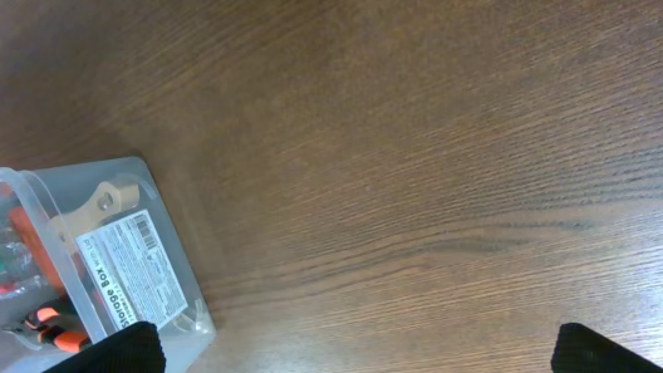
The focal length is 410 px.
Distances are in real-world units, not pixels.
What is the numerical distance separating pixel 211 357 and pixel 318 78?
10.24 inches

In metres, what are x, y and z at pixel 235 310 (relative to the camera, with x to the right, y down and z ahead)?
(-0.078, 0.102, 0.335)

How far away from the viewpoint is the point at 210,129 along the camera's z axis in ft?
0.97

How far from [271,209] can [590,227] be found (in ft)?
0.67

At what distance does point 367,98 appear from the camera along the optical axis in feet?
0.81

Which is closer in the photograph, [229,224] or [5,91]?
[229,224]

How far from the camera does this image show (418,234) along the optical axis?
0.26 m

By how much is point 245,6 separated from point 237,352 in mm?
269

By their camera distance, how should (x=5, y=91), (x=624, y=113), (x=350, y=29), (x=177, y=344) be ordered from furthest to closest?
1. (x=5, y=91)
2. (x=177, y=344)
3. (x=350, y=29)
4. (x=624, y=113)

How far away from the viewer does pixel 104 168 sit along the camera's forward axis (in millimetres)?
293

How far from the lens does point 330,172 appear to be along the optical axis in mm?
270

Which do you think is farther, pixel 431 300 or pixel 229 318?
pixel 229 318

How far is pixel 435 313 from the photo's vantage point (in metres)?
0.27

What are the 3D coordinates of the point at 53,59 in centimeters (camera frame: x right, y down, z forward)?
(-21.9, -10.0, 33.5)

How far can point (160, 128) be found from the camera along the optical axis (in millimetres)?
313

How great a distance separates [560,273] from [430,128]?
0.379ft

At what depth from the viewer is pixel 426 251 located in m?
0.26

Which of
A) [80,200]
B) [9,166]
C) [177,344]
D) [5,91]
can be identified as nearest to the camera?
[80,200]

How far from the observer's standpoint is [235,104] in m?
0.28

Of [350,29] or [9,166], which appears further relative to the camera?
[9,166]

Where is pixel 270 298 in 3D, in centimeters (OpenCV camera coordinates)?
(-4.7, 8.7, 31.8)

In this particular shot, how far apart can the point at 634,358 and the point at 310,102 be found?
22.2 centimetres

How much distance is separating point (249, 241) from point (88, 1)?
210mm
